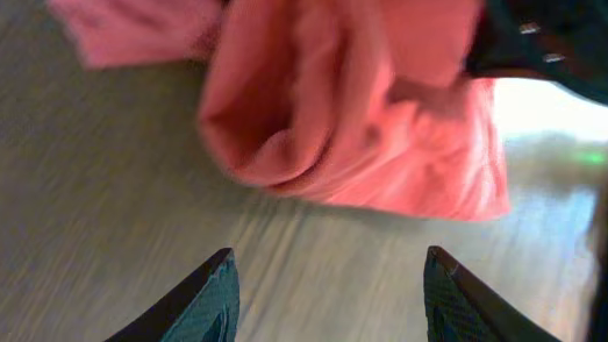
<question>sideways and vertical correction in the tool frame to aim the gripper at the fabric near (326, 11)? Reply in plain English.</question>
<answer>To line the gripper up with the fabric near (326, 11) in its own frame, it should move 3 mm to the left and 46 mm up.</answer>
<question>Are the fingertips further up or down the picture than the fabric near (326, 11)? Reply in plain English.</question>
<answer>The fingertips are further down in the picture.</answer>
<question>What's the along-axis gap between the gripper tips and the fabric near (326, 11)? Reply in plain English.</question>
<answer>The gripper's remaining advance to be level with the fabric near (326, 11) is 110 mm.</answer>
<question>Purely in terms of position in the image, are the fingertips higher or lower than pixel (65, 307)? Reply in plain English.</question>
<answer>In the image, the fingertips appear higher than pixel (65, 307).</answer>
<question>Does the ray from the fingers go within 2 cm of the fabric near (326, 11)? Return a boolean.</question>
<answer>False</answer>
